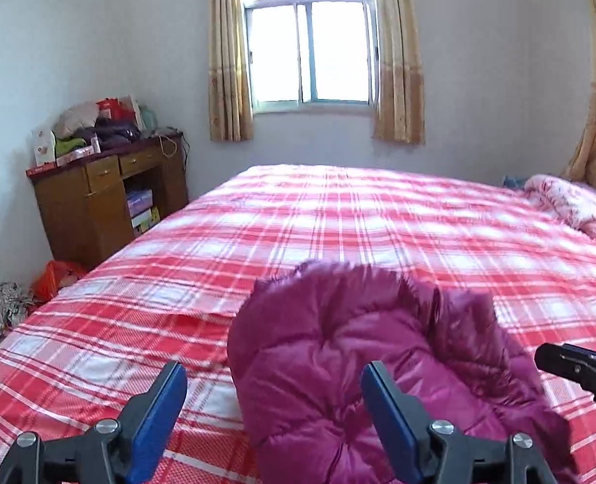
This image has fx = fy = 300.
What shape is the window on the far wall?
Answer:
The window is rectangular.
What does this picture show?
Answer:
It shows a bedroom where a puffy purple garment or piece of bedding lies on a large bed, with robot grippers in the foreground.
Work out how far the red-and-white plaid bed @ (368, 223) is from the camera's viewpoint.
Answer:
2.4 feet.
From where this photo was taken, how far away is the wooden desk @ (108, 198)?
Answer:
4.9 feet.
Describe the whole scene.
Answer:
A bed with a red-and-white plaid cover fills most of a pale-walled room, and a quilted purple item lies on it between black and blue gripper fingers. A wooden desk piled with assorted items stands to the left. A bright window with patterned tan curtains is in the back wall.
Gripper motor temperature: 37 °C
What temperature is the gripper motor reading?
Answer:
The gripper motor is reading 37 °C.
